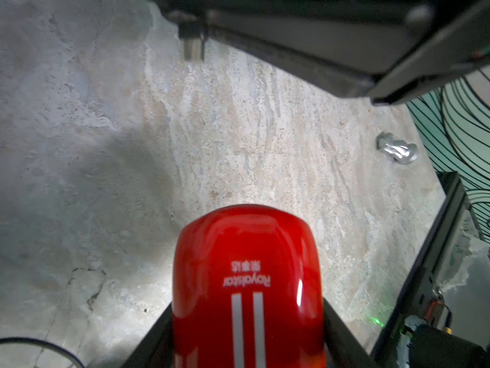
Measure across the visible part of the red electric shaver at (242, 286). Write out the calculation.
Actual span ≈ 5.1 cm
Endpoints: (172, 286), (321, 286)
Span in pixels = 321 - 172 = 149 px
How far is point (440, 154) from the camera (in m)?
0.391
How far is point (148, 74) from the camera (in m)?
0.163
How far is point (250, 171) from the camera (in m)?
0.196
